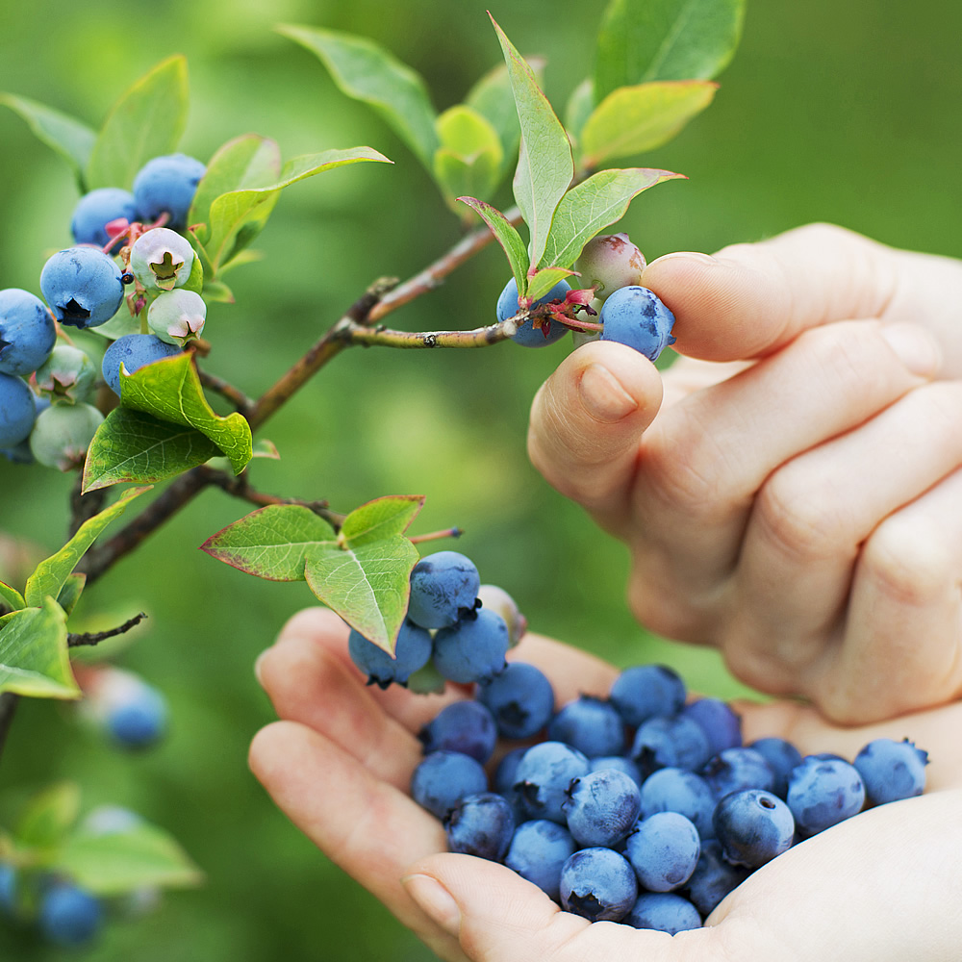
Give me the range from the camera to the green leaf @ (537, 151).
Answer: 23.7 cm, roughly.
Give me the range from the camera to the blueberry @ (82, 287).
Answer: 23.3 cm, roughly.
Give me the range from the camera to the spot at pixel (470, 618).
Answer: 27.6 cm, roughly.
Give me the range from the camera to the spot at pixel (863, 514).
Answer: 32.9 cm, roughly.
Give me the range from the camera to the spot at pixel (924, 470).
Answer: 33.5 cm, roughly.
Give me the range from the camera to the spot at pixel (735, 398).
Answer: 32.7 cm, roughly.
